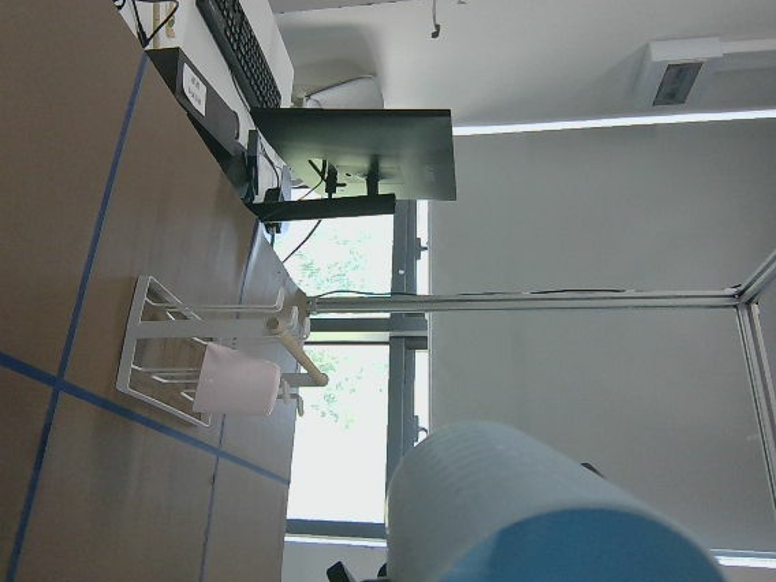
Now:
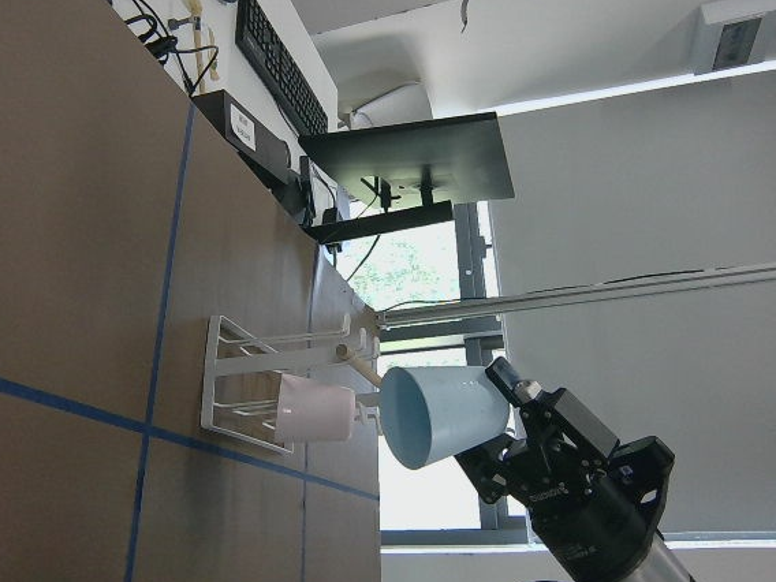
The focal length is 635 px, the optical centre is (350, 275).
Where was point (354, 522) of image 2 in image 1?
[262, 504]
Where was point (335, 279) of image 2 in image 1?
[271, 258]
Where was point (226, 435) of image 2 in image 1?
[141, 400]
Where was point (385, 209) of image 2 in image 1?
[329, 195]
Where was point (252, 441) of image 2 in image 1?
[167, 410]
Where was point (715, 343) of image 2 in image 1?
[624, 365]
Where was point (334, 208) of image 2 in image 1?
[277, 188]
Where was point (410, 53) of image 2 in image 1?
[369, 47]
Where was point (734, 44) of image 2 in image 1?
[675, 84]
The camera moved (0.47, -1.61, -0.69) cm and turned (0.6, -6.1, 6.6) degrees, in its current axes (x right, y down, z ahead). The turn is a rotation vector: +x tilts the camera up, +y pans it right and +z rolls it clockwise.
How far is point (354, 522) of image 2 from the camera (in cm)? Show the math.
Match in image 1: (262, 504)
Lens distortion: small
Without the rotation = (262, 504) rotated by (-0.6, 6.1, -6.6) degrees = (357, 515)
Shift in y = 515 - 522 = -7 px, too small to triangulate
Depth ≈ 113.3 cm
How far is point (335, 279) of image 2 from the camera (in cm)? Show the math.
Match in image 1: (271, 258)
Lens distortion: small
Without the rotation = (271, 258) rotated by (-0.6, 6.1, -6.6) degrees = (338, 270)
Shift in y = 270 - 279 = -9 px, too small to triangulate
Depth ≈ 121.8 cm
